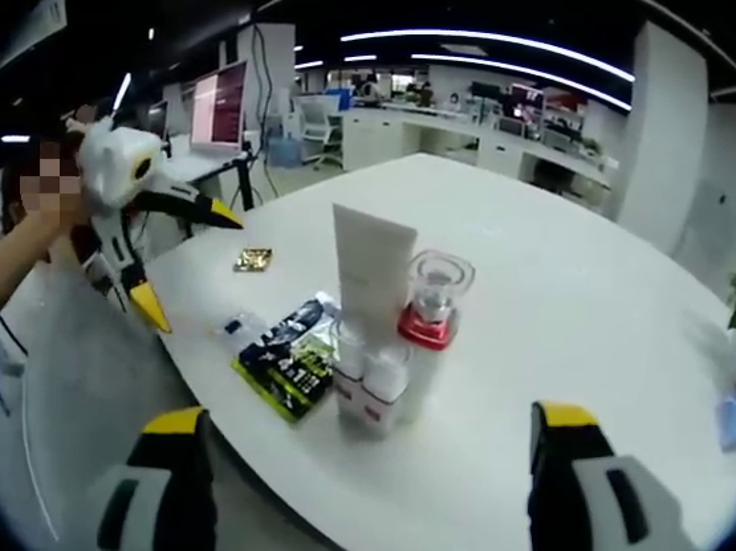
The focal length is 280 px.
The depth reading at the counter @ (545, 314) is 36.1cm.
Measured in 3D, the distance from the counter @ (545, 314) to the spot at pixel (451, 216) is 32.4cm.
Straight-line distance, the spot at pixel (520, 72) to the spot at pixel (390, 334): 556.6cm.
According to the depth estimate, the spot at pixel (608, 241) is 59.6cm from the camera.
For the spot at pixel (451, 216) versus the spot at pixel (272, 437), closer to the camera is the spot at pixel (272, 437).
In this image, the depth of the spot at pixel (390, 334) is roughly 18.1cm.
